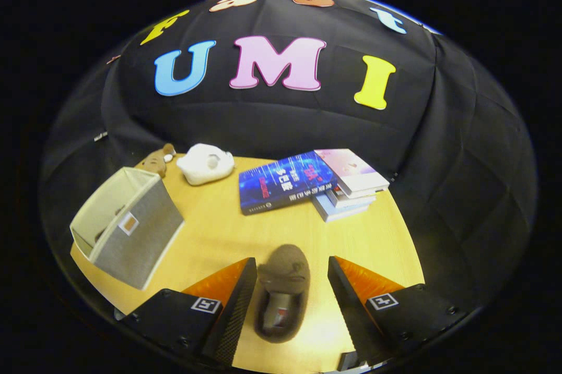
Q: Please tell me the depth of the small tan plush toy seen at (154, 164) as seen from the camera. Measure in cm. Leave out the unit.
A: 52.3
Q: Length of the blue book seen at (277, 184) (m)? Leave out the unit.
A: 0.263
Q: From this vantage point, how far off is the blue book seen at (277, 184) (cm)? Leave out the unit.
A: 45.9
